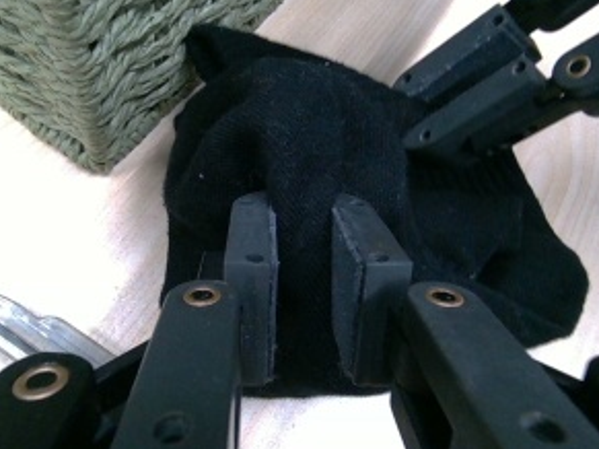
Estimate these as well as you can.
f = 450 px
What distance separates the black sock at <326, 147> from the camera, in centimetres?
9.6
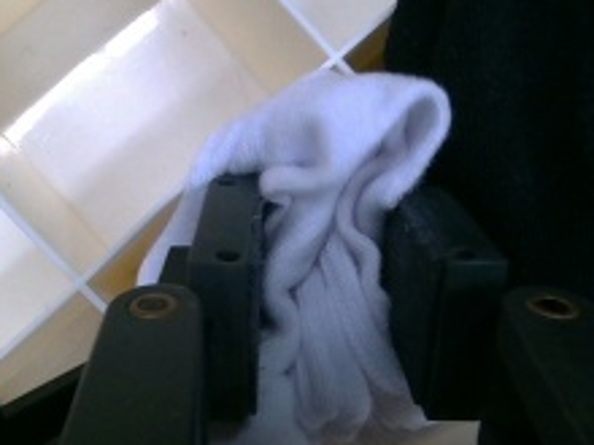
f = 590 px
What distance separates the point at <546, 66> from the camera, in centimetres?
7.9
